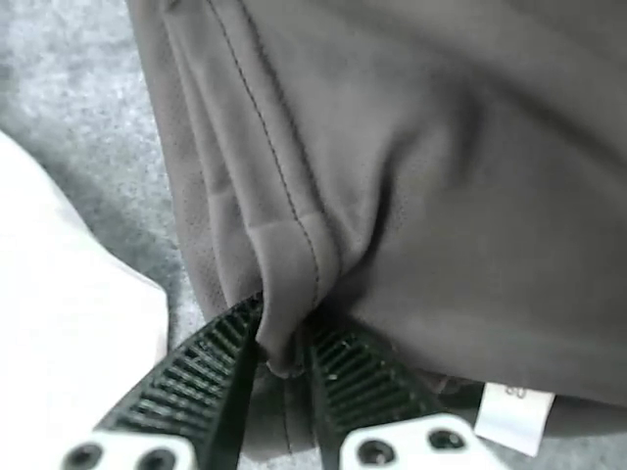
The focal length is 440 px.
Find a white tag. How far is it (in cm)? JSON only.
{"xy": [512, 411], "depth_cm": 10.9}
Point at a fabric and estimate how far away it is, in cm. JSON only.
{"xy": [402, 165], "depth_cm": 10.3}
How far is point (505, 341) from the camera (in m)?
0.11
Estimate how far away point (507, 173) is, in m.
0.10
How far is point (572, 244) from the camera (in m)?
0.10
